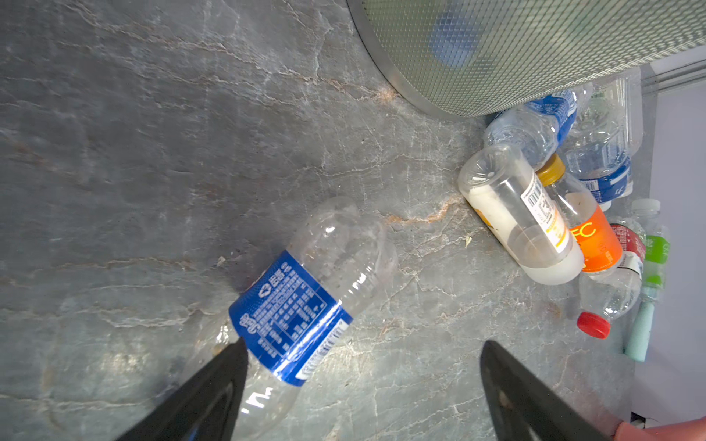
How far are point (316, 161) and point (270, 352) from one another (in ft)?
0.392

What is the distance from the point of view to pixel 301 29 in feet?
0.584

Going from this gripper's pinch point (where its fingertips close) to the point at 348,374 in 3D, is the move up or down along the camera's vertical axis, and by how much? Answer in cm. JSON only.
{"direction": "down", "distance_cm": 6.6}

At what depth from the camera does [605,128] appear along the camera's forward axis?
0.886ft

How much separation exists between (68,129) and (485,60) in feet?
0.773

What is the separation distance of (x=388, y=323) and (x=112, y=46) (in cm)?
24.7

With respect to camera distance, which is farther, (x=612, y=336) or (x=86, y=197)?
(x=612, y=336)

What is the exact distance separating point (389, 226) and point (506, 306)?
0.626 ft

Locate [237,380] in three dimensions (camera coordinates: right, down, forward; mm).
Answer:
(-43, 55, 90)

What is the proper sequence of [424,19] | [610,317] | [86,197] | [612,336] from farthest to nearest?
[612,336] → [610,317] → [424,19] → [86,197]

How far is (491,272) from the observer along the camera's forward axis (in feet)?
0.919

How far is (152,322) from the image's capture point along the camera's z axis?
0.140m

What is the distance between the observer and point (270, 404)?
4.87 inches

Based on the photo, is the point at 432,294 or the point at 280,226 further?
the point at 432,294

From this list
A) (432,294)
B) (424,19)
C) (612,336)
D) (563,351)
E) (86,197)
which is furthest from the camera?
(612,336)

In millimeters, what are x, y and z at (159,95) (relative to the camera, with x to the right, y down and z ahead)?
(-112, -64, 141)

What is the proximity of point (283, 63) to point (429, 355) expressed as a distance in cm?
26.2

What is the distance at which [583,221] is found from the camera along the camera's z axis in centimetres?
27.2

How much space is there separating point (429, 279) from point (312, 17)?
0.224 m

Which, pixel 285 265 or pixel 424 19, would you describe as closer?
pixel 285 265

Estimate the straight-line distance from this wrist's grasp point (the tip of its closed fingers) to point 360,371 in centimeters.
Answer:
12.7

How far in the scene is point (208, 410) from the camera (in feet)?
0.242

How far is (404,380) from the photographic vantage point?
223mm

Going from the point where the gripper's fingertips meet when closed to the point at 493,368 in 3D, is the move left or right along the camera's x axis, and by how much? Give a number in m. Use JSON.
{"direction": "right", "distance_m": 0.047}

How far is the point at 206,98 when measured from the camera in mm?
151

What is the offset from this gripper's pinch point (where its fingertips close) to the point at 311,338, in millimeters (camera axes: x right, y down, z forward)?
(-22, 5, 29)

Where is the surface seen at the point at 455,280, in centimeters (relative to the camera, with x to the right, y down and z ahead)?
(10.0, 6.1, 25.3)
